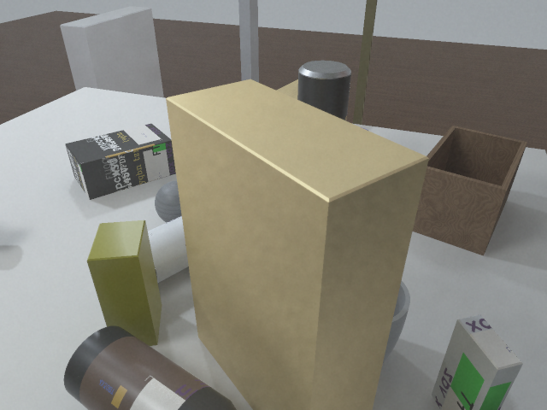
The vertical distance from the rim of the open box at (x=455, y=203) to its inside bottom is 6.6 cm.
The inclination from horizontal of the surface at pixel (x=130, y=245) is 0°.
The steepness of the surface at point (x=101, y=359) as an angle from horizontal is 16°.
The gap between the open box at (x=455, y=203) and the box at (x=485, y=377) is 15.6 cm.
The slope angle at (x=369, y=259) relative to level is 90°.
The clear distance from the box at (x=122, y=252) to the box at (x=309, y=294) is 2.9 cm.
